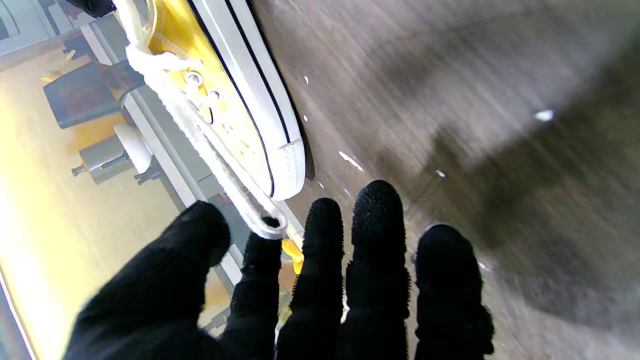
1. depth of the surface at column 491, row 162
About 9.0 cm
2. Seen from the camera, which is farther off, the shoe near column 244, row 105 or the surface at column 87, row 142?
The surface at column 87, row 142
3. Can you tell how far the surface at column 132, row 224 is from the camera?
About 55.3 cm
4. What's the camera depth reading for the surface at column 289, row 169?
About 23.5 cm
5. Pick the nearer of the surface at column 439, row 130 and the surface at column 43, row 130.
The surface at column 439, row 130
6. What's the z-distance of the surface at column 522, row 49 from the camera?
About 6.4 cm
